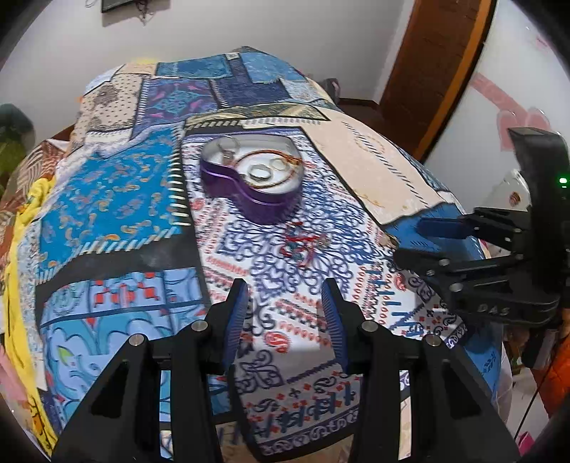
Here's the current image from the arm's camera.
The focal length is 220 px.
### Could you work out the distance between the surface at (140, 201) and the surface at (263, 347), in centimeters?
18.3 cm

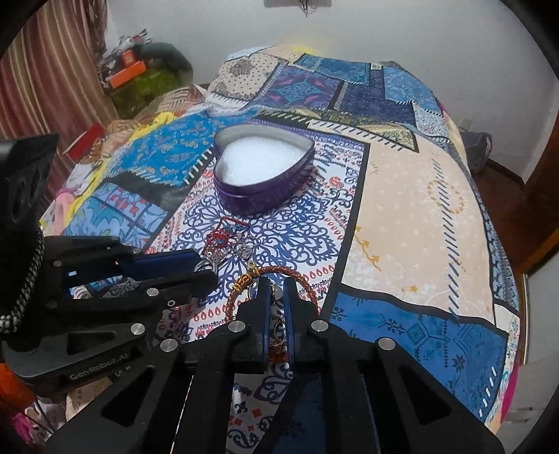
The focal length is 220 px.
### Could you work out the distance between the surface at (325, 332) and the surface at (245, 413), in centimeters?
6.5 cm

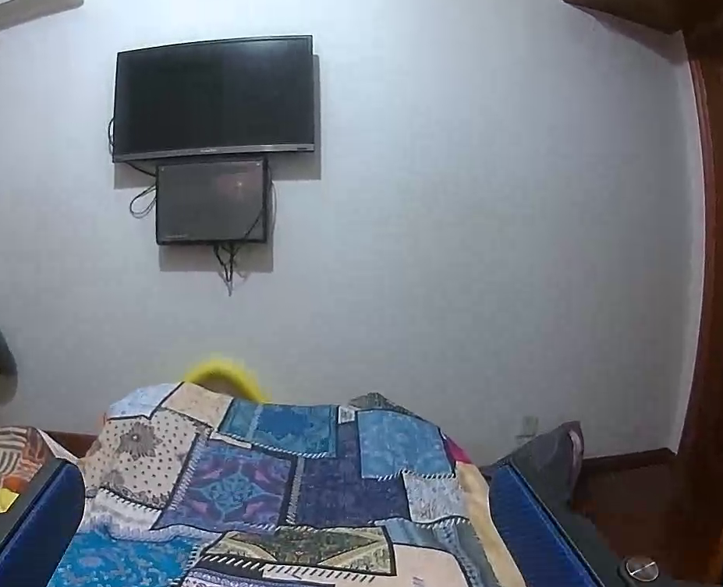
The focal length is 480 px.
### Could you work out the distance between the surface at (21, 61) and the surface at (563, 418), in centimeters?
273.9 cm

